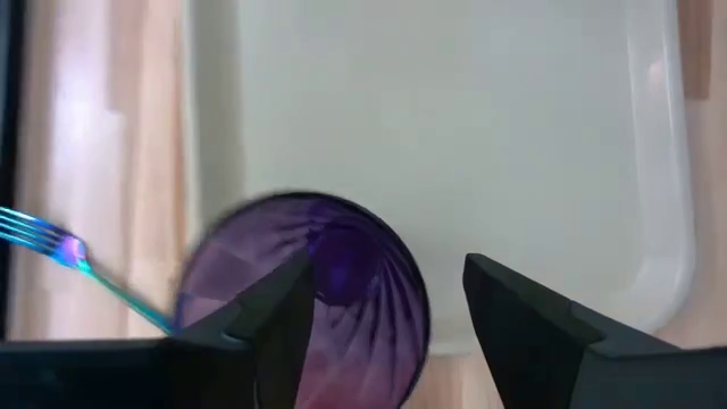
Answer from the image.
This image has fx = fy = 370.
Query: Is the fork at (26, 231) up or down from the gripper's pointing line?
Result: Move down.
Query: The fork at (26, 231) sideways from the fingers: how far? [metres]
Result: Best guess: 0.279 metres to the left.
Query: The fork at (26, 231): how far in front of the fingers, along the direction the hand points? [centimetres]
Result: Around 16.6 centimetres forward.
